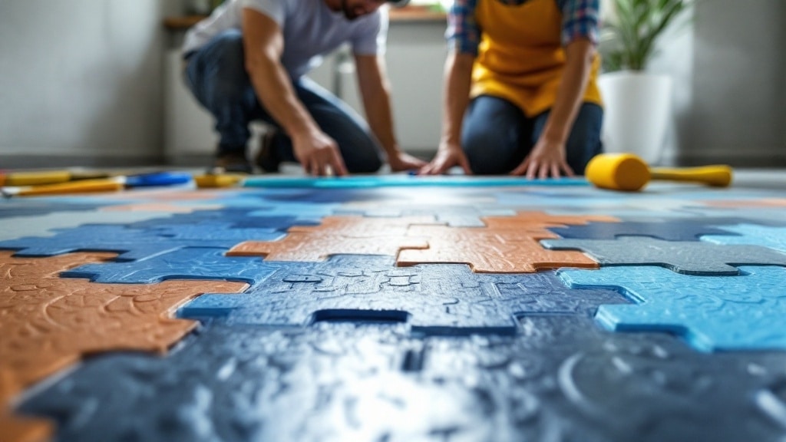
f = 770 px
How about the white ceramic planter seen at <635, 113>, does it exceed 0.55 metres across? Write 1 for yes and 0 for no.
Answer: 0
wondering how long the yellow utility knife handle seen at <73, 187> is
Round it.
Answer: ~0.2 metres
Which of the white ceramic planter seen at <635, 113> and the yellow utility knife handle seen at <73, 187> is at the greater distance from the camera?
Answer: the white ceramic planter
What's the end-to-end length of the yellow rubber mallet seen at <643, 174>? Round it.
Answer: ~0.3 metres
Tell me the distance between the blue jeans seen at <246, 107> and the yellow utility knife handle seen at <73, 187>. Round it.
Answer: ~0.6 metres
